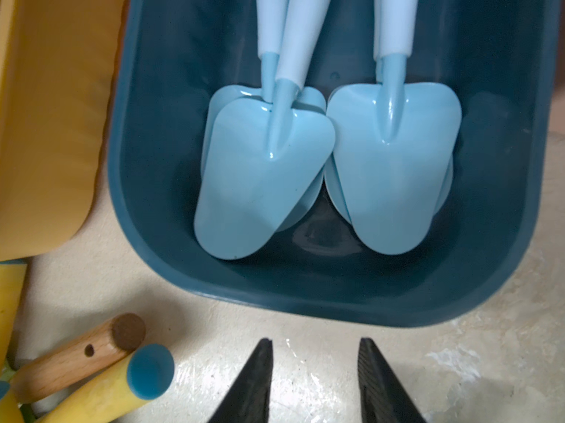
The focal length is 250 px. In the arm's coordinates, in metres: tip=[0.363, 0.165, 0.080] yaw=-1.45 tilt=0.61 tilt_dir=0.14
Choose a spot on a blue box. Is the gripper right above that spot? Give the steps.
Blue box: at (484, 43)
Where the gripper would land: (317, 319)
Offset right in the picture ≈ 0.083 m
Offset up in the picture ≈ 0.137 m
Picture right, in the arm's axes = (cos(yaw), sin(yaw)) = (cos(-1.45), sin(-1.45)) = (0.121, -0.993)
Picture up, in the arm's axes = (-sin(yaw), cos(yaw)) = (0.993, 0.121)
Move = offset right × picture right + offset up × picture up = 0.083 × (0.121, -0.993) + 0.137 × (0.993, 0.121) = (0.146, -0.066) m
Target = tip + move = (0.363, 0.165) + (0.146, -0.066) = (0.509, 0.099) m
Distance to move = √(0.146² + (-0.066)²) = 0.160 m
Lined up (within 0.02 m)? 0.160 ≥ 0.02, so no
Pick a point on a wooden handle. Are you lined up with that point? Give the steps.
Wooden handle: at (112, 340)
Where the gripper would land: (317, 319)
Offset right in the picture ≈ -0.107 m
Offset up in the picture ≈ -0.005 m
Picture right, in the arm's axes = (cos(yaw), sin(yaw)) = (cos(-1.45), sin(-1.45)) = (0.121, -0.993)
Picture up, in the arm's axes = (-sin(yaw), cos(yaw)) = (0.993, 0.121)
Move = offset right × picture right + offset up × picture up = -0.107 × (0.121, -0.993) + (-0.005) × (0.993, 0.121) = (-0.018, 0.106) m
Target = tip + move = (0.363, 0.165) + (-0.018, 0.106) = (0.345, 0.271) m
Distance to move = √((-0.018)² + 0.106²) = 0.108 m
Lined up (within 0.02 m)? 0.108 ≥ 0.02, so no
